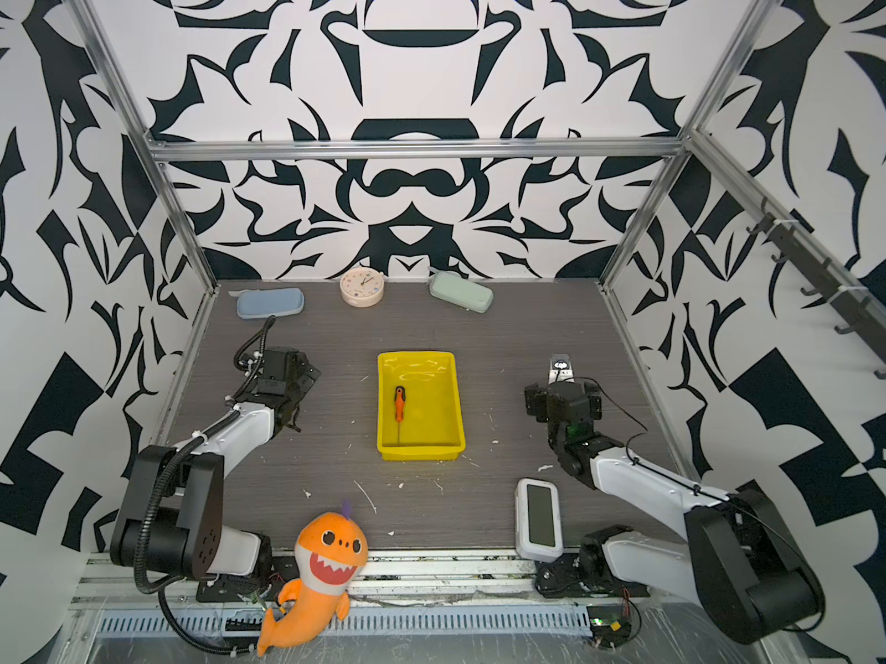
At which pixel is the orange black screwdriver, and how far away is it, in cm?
(401, 391), 97.5 cm
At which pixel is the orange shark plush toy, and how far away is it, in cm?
(330, 548), 71.0 cm
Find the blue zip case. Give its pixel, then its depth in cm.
(269, 301), 115.1 cm
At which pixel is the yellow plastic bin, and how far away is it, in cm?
(431, 430), 93.6 cm
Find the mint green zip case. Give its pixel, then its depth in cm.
(467, 293), 118.3 cm
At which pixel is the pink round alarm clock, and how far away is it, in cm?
(361, 287), 118.9 cm
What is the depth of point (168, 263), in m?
1.06
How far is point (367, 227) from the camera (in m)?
1.15
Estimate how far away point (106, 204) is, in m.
0.87
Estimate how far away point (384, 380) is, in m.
0.94
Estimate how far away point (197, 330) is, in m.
1.19
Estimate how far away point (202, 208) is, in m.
1.09
